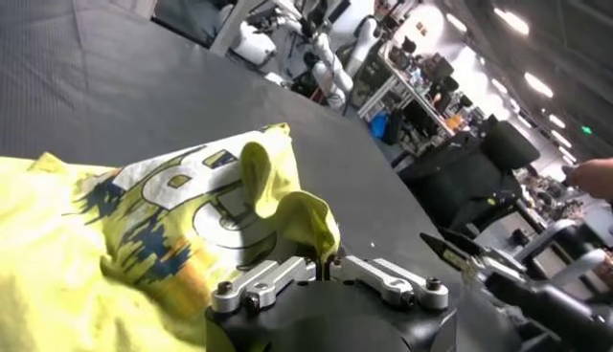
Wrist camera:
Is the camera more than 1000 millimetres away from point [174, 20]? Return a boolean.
True
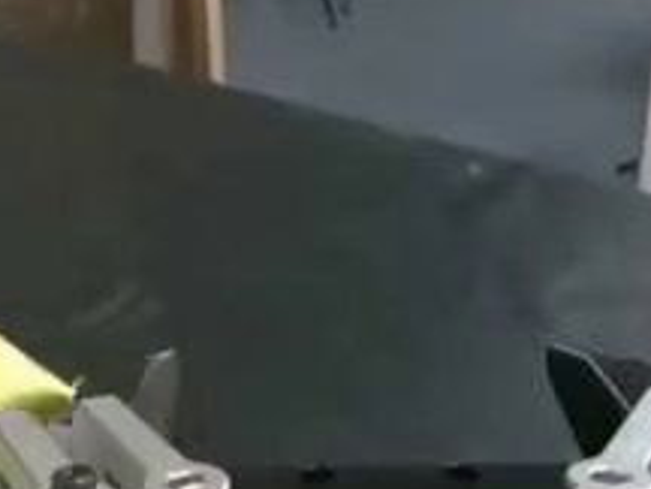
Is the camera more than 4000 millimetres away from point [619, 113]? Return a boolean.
False
